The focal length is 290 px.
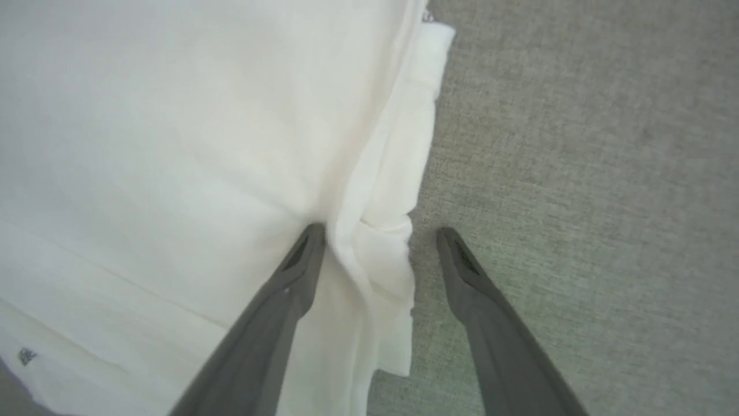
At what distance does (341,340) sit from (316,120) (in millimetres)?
76

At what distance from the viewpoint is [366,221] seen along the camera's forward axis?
95 mm

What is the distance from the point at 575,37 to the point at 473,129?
0.042 m

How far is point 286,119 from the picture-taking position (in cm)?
9.4

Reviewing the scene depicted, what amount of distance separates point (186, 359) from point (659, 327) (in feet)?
0.561

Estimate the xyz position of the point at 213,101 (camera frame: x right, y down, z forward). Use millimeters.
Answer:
(-53, -36, 96)

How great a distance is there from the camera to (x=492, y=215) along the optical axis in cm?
9.2

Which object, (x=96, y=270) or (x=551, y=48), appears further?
(x=96, y=270)

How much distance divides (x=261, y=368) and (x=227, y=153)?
0.068m

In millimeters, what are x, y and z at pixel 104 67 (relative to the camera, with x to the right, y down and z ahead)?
(-95, -50, 97)

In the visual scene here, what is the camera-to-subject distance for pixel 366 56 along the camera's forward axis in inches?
3.53

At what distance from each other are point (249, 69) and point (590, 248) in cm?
12.7

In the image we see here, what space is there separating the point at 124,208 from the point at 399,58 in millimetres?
112

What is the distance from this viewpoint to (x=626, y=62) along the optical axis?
0.086 m

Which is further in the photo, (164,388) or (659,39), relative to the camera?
(164,388)

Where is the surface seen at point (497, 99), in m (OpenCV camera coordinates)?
(0.040, -0.034, 0.089)

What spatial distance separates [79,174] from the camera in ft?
0.340

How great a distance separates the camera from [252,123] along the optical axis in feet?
0.313

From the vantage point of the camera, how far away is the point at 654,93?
86mm

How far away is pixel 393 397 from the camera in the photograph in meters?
0.103
